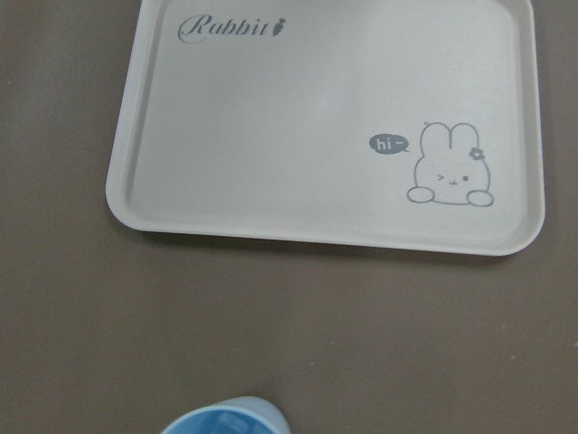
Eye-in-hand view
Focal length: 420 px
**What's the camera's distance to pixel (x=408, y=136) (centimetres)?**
31.0 centimetres.

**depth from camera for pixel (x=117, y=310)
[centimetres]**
29.3 centimetres.

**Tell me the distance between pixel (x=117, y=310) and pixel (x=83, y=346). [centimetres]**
3.3 centimetres.

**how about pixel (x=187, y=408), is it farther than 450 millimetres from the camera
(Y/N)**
N.

